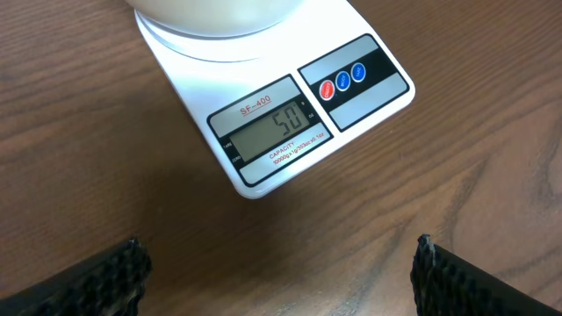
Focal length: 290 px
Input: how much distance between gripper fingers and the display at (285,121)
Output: Roughly 11.2 cm
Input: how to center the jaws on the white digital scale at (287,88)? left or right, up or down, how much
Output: 0.4 cm right / 2.9 cm up
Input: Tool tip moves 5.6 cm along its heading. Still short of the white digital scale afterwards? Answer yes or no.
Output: Yes
